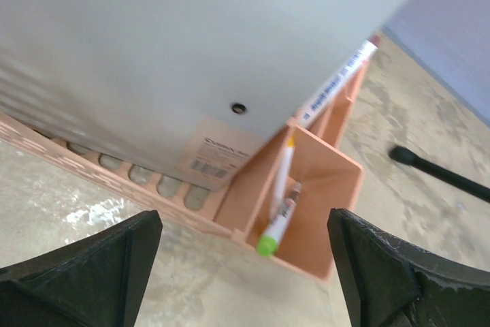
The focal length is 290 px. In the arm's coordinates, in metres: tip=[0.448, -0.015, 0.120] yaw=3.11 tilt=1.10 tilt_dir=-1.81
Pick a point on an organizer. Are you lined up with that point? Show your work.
Organizer: pixel (231, 217)
Spot straight below the gripper: (202, 223)
Offset right in the picture ≈ 0.011 m
Offset up in the picture ≈ 0.002 m
Picture right, in the arm's axes = (cos(yaw), sin(yaw)) = (cos(3.11), sin(3.11)) = (-1.000, 0.032)
Picture up, in the arm's axes = (-sin(yaw), cos(yaw)) = (-0.032, -1.000)
Move = offset right · picture right + offset up · picture up = 0.011 · (-1.000, 0.032) + 0.002 · (-0.032, -1.000) = (-0.011, -0.002) m
Target = tip + move = (0.448, -0.015) + (-0.011, -0.002) = (0.437, -0.017) m
Distance to move = √((-0.011)² + (-0.002)²) = 0.011 m
Lined up (within 0.02 m)? 0.011 < 0.02, so yes
